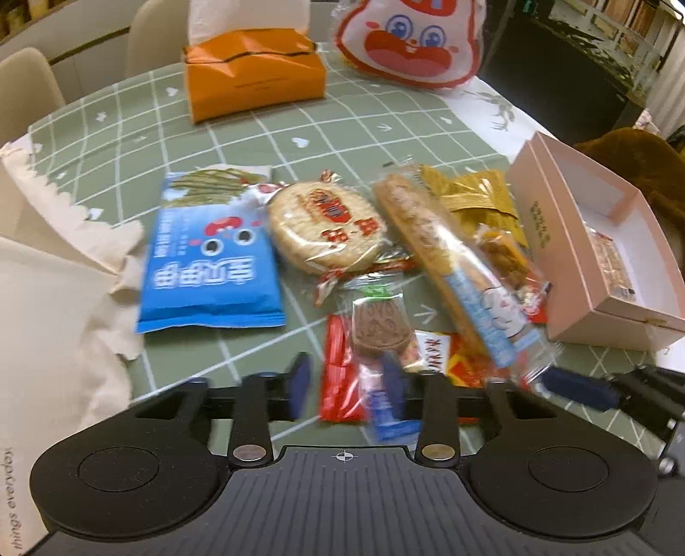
(1) For the spot at (130, 297) and the spot at (192, 95), which is farther from the camera?
Solution: The spot at (192, 95)
(2) For the spot at (576, 96) and the spot at (251, 330), which is farther from the camera?
Solution: The spot at (576, 96)
(3) For the spot at (458, 268) and the spot at (147, 164), which is farther from the camera?
Solution: The spot at (147, 164)
(4) For the chocolate biscuit packet at (379, 329) and the spot at (392, 455), which is farther from the camera?
Solution: The chocolate biscuit packet at (379, 329)
(5) Please estimate how far the spot at (458, 268) lies from the chocolate biscuit packet at (379, 329). A rough figure will do.
Solution: Roughly 6 centimeters
(6) What is the true 3D distance from the spot at (147, 164) to the spot at (192, 95)? A rough figure will do.
Solution: Roughly 8 centimeters
